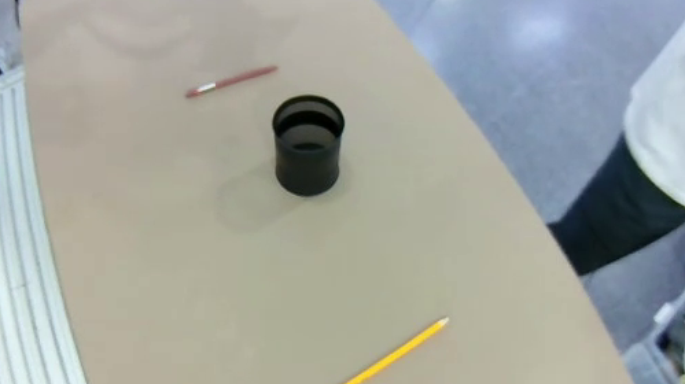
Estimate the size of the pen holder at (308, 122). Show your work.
Physical span: about 12.1 cm
Opposite edges: (308, 96), (308, 195)
Apparent span = 195 - 96 = 99 px
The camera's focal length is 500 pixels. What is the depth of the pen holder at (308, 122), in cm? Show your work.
Depth = focal length * physical span / apparent span = 500 * 12.1 / 99 = 61.1 cm
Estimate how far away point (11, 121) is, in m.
0.845
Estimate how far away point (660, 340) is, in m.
1.368
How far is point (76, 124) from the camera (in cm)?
67.3
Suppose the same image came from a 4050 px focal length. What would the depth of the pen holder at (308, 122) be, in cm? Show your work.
Depth = focal length * physical span / apparent span = 4050 * 12.1 / 99 = 495.0 cm
